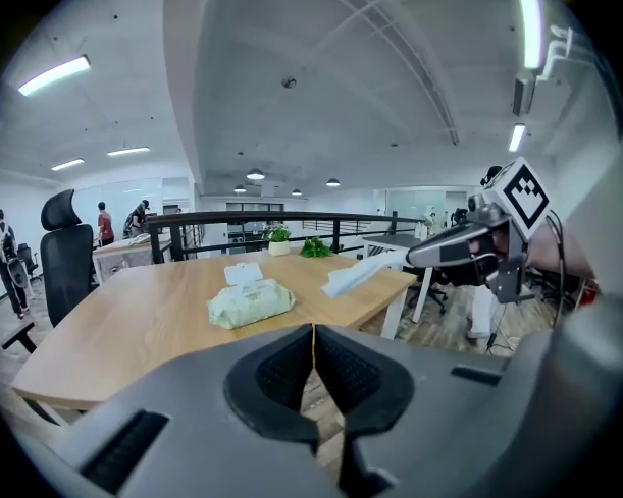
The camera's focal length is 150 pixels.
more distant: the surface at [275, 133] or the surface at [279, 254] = The surface at [275, 133].
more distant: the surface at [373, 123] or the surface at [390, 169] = The surface at [390, 169].
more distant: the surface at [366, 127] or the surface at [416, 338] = The surface at [366, 127].
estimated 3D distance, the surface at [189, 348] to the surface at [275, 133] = 16 feet.
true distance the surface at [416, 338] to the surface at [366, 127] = 15 feet.
